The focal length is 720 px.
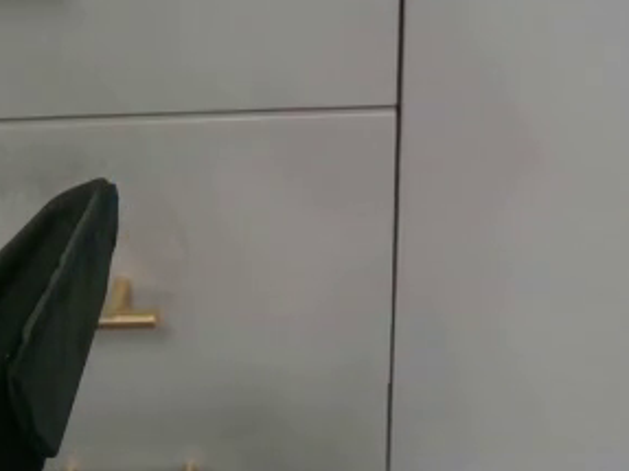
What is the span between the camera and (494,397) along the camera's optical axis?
0.533m

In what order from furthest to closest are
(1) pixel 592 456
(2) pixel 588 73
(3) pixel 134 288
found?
1. (1) pixel 592 456
2. (3) pixel 134 288
3. (2) pixel 588 73

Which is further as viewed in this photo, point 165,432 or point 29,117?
point 165,432

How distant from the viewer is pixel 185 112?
1.089ft

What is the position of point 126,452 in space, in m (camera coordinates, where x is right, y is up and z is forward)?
(-0.150, -0.173, 0.576)

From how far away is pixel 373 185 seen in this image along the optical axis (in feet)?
1.206

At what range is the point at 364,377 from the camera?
50.6cm

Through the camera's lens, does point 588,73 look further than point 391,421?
No

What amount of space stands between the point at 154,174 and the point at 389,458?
1.173ft

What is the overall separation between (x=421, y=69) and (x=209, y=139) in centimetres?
10.6

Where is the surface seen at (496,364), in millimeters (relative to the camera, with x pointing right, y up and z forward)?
(128, -91, 499)

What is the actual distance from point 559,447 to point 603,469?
2.85 inches

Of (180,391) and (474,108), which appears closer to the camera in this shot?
(474,108)

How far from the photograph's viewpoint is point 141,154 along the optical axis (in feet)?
1.143

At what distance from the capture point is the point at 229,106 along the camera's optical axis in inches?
12.99

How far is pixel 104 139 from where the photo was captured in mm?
341

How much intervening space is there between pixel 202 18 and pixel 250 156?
0.077m

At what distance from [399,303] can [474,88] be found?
0.161 metres

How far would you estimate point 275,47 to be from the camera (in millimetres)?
308

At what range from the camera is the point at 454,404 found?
1.761 feet

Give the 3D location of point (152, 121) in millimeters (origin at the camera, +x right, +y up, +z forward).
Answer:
(-76, 53, 334)

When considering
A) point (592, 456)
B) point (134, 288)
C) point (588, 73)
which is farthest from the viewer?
point (592, 456)

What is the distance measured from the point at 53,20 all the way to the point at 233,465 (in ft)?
1.366
